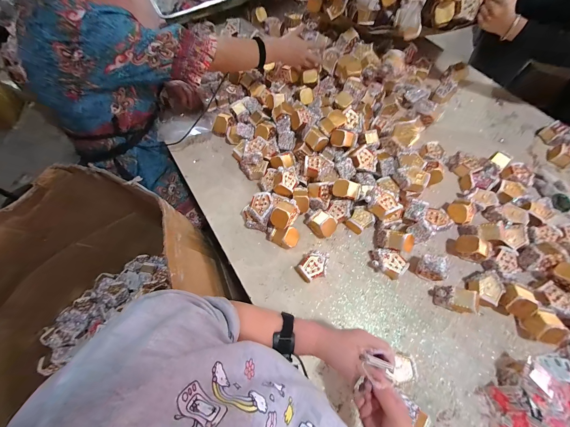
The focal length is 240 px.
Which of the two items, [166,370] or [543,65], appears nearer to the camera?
[166,370]

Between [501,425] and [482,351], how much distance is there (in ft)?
0.433

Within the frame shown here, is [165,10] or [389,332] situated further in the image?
[165,10]

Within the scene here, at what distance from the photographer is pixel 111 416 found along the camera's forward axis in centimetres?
14.7

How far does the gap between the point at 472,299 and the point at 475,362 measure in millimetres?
148

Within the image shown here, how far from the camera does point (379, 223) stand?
65.6 centimetres

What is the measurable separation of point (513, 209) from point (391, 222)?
336 millimetres

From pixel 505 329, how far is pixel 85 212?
4.188ft

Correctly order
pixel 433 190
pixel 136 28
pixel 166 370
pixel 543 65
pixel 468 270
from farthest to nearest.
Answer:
pixel 543 65 → pixel 433 190 → pixel 468 270 → pixel 136 28 → pixel 166 370

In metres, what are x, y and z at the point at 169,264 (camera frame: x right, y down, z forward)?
(-0.225, 0.101, 0.470)

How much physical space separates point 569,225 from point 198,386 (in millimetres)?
927

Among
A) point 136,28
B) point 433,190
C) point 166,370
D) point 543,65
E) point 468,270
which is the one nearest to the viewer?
point 166,370

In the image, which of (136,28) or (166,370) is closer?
(166,370)

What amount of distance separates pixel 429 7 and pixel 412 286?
866mm

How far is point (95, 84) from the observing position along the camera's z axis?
1.967 ft

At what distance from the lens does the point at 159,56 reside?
1.948 feet

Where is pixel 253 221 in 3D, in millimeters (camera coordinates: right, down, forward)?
(-84, 22, 648)

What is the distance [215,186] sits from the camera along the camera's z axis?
0.756m

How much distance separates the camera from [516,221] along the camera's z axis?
2.102ft

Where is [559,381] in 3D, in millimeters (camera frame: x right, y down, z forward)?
(569, 348, 495)

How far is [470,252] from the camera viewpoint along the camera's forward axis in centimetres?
60.1

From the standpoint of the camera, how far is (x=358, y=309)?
1.972ft

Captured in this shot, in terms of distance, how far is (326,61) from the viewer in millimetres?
860
